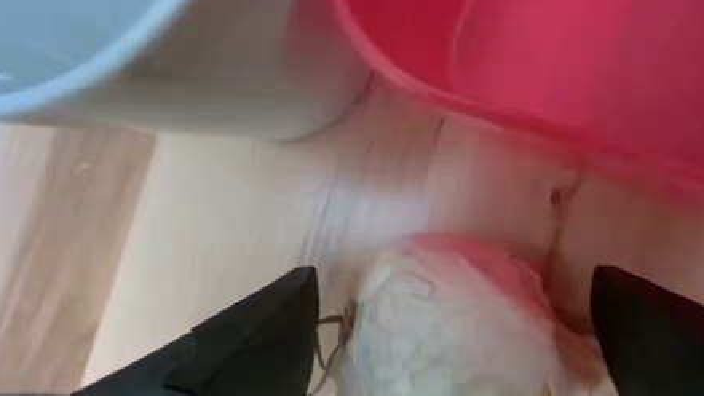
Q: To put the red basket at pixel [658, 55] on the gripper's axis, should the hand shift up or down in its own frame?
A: Go up.
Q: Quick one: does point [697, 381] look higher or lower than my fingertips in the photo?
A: Point [697, 381] is lower in the photo.
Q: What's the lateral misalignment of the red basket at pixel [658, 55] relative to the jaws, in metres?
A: About 0.043 metres right, I think.
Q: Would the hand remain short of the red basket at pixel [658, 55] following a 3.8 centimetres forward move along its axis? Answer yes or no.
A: No.
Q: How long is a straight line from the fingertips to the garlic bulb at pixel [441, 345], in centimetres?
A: It's 2.3 centimetres.
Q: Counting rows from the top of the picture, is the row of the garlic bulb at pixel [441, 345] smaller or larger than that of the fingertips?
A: The row number is larger for the garlic bulb at pixel [441, 345].
